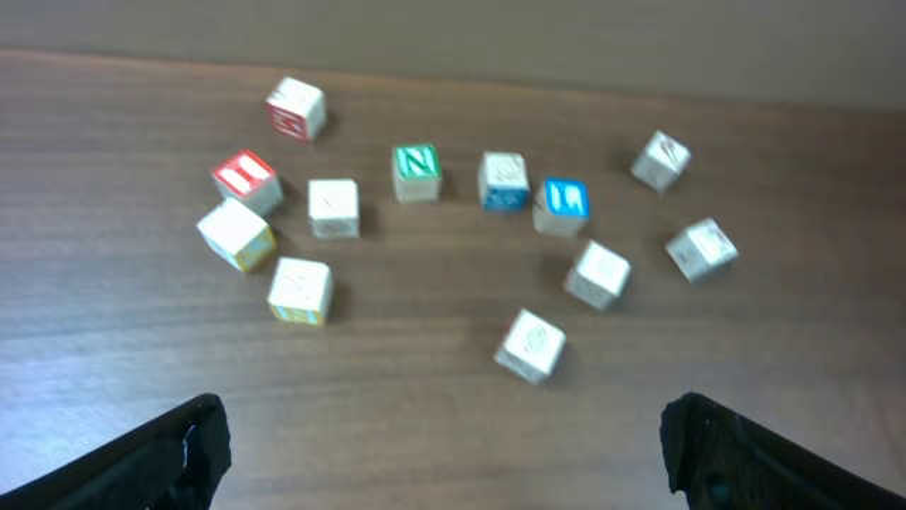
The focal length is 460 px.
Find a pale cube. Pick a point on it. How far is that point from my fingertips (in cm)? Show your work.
Where the fingertips would meet: at (448, 418), depth ≈ 9.5 cm
Pale cube: at (531, 347), depth ≈ 28.0 cm
Ahead = object depth - fingertip depth = 28.0 - 9.5 = 18.5 cm
Right of the fingertips ≈ 4.9 cm
Down from the fingertips ≈ 2.2 cm
Distance = √(ahead² + right² + down²) = √(18.5² + 4.9² + 2.2²) = 19.3 cm
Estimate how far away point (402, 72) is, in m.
0.418
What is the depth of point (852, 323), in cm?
36.3
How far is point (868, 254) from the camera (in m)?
0.401
